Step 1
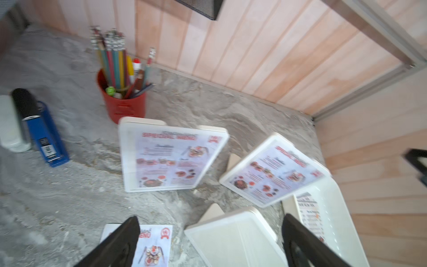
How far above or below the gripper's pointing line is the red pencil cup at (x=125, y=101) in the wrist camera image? 0.4 inches up
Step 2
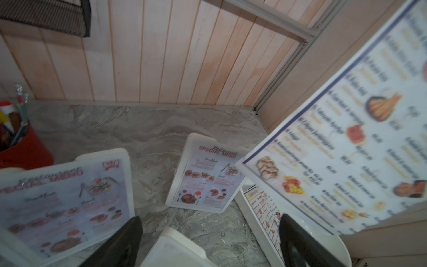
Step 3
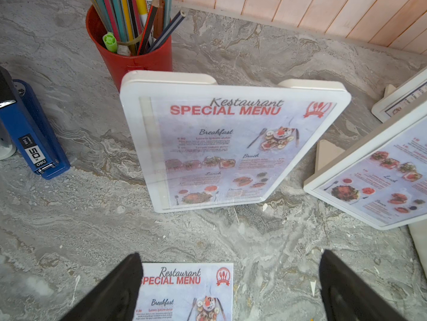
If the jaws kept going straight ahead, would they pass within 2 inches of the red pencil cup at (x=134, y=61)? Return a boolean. false
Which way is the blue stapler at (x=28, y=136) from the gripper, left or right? left
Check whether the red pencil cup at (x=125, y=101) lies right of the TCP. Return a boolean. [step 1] false
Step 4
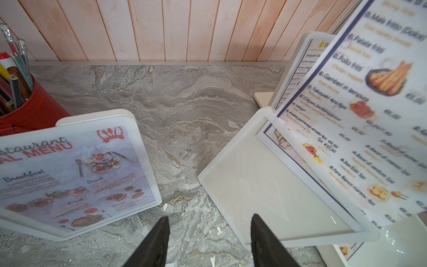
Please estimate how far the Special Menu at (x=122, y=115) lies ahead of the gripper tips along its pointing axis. 2.6 inches
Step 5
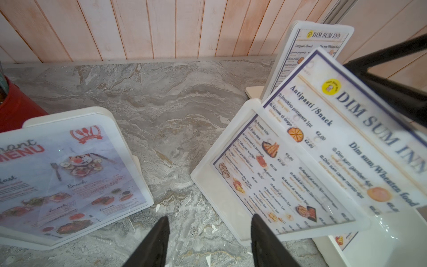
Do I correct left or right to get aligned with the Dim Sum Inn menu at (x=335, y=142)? right
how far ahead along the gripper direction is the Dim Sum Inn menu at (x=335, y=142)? 2.5 inches
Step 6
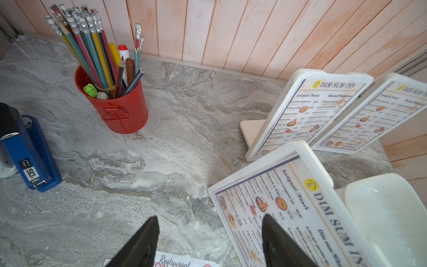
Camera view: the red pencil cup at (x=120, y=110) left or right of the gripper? left
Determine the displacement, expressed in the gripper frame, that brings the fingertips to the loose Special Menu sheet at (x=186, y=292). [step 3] 2.3 inches left, 7.7 inches down, 3.7 inches forward
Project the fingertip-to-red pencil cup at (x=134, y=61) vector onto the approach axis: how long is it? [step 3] 7.3 inches
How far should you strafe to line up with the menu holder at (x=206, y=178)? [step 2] 0.3 inches left
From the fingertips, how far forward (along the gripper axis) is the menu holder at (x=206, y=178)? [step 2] 7.9 inches
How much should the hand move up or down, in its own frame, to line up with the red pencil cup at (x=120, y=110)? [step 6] 0.4 inches up
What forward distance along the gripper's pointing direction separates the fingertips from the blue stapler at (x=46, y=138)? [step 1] 7.6 inches
